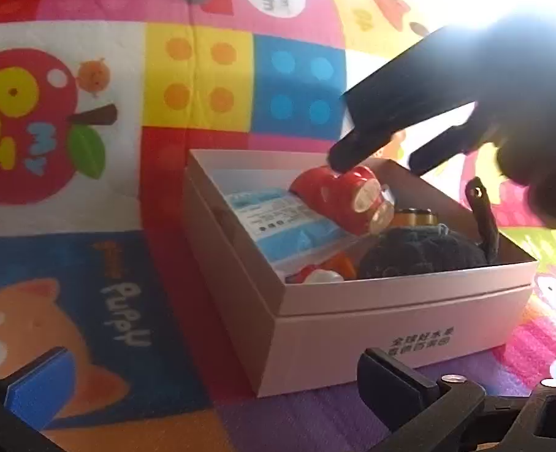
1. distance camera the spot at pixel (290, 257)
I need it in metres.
Approx. 0.265 m.
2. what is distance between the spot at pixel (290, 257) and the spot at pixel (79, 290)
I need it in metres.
Approx. 0.137 m.
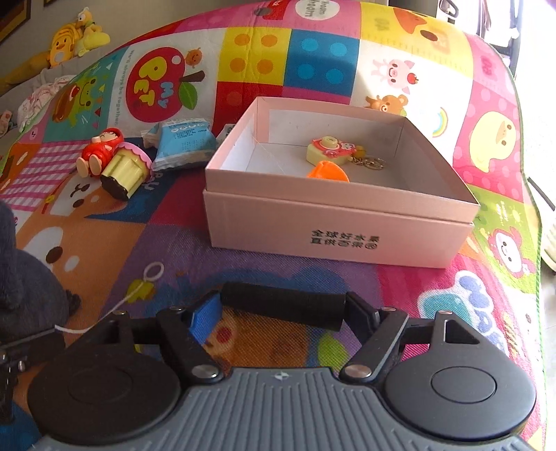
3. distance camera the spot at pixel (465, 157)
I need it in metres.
Approx. 0.357 m.
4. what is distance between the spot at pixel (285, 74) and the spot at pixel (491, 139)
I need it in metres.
Approx. 0.379 m.
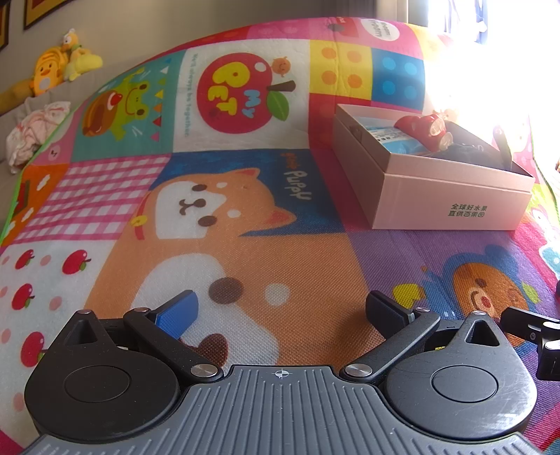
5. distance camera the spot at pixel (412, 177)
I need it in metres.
Approx. 0.179 m.
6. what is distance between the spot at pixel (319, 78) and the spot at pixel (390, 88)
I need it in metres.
Approx. 0.119 m.
